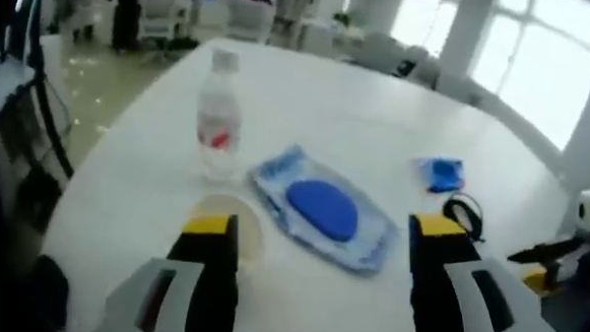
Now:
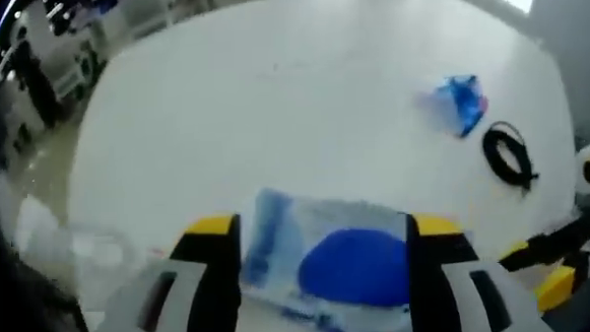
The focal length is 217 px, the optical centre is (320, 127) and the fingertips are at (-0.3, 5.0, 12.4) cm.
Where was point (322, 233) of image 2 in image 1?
[314, 176]
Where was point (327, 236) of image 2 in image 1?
[316, 179]
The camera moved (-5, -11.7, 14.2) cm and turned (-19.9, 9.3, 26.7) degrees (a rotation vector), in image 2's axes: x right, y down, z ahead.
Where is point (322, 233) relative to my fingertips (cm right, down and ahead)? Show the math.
In image 1: (314, 176)
Lens distortion: small
Without the rotation = (314, 176) rotated by (19.9, -9.3, -26.7) degrees = (285, 108)
Shift in y = 108 − 233 = -125 px
Pixels from centre = 108 − 127 = -19 px
Depth = (focal length × move down − pixels from centre × move ahead) / shift = (217 × (-11.7) − (-19) × 14.2) / (-125) = (-2538.9 − (-269.8)) / (-125) = -2269.1 / (-125) = 18.2 cm
Right of the camera ≈ 0.2 cm
Down from the camera ≈ 9.7 cm
From the fingertips = (right, down, depth) − fingertips = (0.2, 9.7, 18.2) − (-0.3, 5.0, 12.4) = (0.5, 4.7, 5.8) cm
Between the fingers? no
